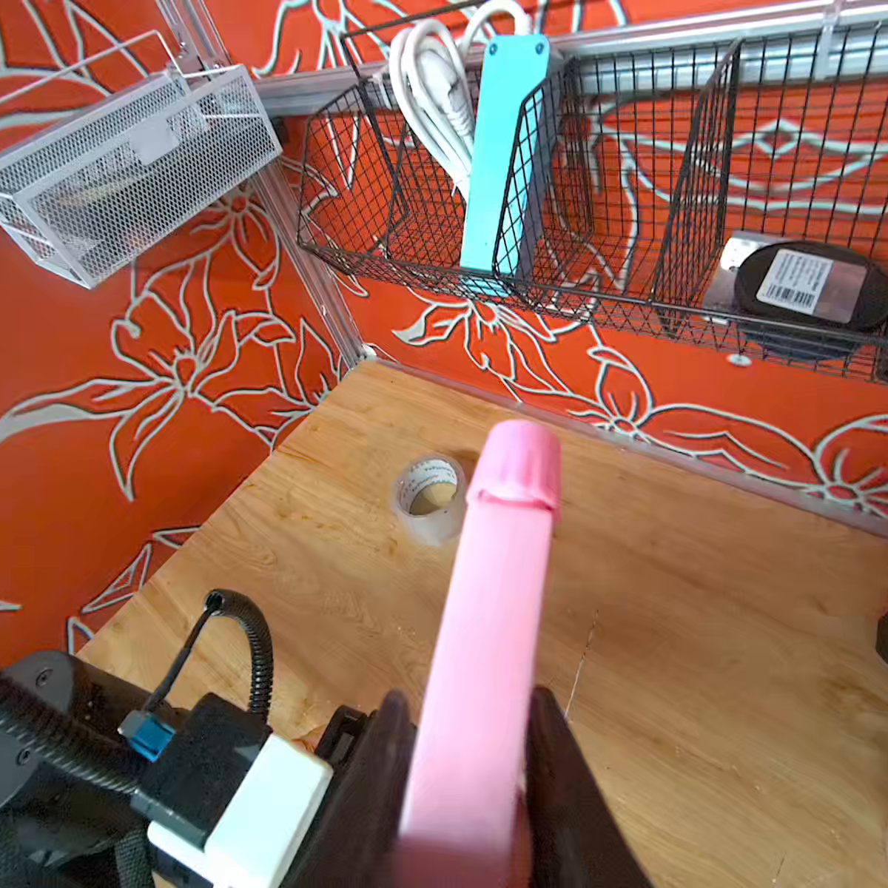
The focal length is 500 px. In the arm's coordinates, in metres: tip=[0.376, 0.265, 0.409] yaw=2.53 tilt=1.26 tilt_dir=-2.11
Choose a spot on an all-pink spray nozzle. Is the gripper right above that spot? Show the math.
All-pink spray nozzle: pixel (505, 576)
Spot straight below the gripper: (473, 716)
Gap right in the picture ~ 0.013 m
Gap up in the picture ~ 0.011 m
Picture right, in the arm's axes = (cos(yaw), sin(yaw)) = (cos(2.53), sin(2.53)) = (-0.819, 0.574)
Picture up, in the arm's axes = (-sin(yaw), cos(yaw)) = (-0.574, -0.819)
Move = gap right * picture right + gap up * picture up = 0.013 * (-0.819, 0.574) + 0.011 * (-0.574, -0.819) = (-0.017, -0.002) m
Target = tip + move = (0.376, 0.265) + (-0.017, -0.002) = (0.359, 0.263) m
Length of the move = sqrt((-0.017)**2 + (-0.002)**2) = 0.017 m
Lined up (within 0.02 m)? 0.017 < 0.02, so yes
